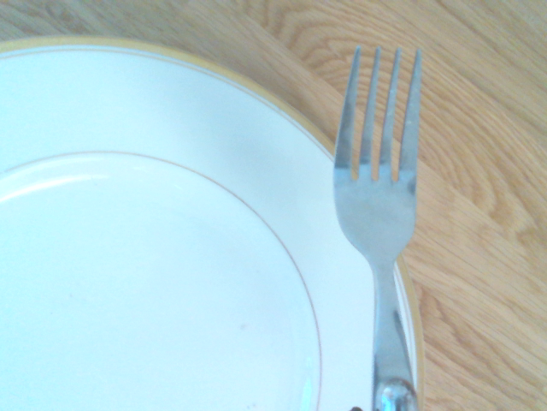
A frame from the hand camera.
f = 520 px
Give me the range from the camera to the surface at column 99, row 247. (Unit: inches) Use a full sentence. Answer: The surface at column 99, row 247 has a depth from the camera of 8.1 inches.
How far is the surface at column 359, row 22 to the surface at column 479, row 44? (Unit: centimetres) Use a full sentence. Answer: Measured in 3D, the distance from the surface at column 359, row 22 to the surface at column 479, row 44 is 6.3 centimetres.
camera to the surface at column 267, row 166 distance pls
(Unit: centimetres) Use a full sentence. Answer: The z-distance from the camera to the surface at column 267, row 166 is 21.2 centimetres.
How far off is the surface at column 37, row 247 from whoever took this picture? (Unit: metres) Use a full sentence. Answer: The distance between the lens and the surface at column 37, row 247 is 0.201 metres.
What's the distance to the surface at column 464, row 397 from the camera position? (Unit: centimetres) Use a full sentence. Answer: The surface at column 464, row 397 is at a depth of 24.5 centimetres.
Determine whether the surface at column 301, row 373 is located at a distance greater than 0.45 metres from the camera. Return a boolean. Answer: false
